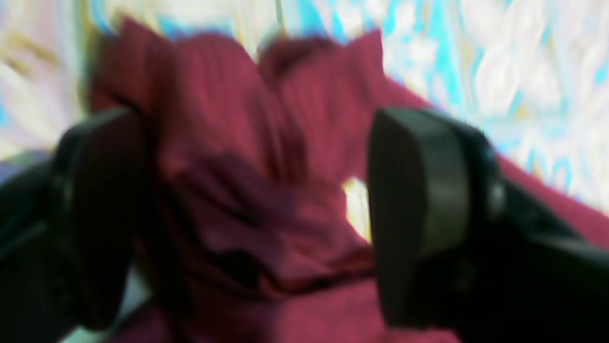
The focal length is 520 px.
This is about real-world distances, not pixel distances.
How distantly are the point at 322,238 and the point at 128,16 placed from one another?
104 millimetres

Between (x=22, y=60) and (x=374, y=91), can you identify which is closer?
(x=22, y=60)

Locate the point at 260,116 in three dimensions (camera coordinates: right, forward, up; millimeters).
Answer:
(-17, 191, 21)

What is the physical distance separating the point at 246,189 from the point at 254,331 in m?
0.047

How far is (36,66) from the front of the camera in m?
0.159

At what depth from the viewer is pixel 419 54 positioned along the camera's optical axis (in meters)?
0.242

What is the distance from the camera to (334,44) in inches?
8.53

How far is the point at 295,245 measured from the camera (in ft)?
0.592

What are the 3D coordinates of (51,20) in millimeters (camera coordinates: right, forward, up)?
(-83, 164, 50)

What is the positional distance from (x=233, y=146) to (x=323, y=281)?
5.8 centimetres

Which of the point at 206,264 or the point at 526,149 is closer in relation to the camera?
the point at 206,264

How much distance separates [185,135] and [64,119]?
0.038 meters

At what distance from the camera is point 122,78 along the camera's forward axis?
0.171 meters

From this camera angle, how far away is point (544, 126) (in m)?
0.276

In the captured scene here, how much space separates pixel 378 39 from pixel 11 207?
0.182m

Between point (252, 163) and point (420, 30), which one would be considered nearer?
point (252, 163)

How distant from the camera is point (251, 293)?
0.171 metres

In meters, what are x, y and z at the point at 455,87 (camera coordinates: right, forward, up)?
(0.071, 0.249, 0.040)

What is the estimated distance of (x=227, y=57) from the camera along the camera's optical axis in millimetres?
189

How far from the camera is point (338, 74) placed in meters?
0.211
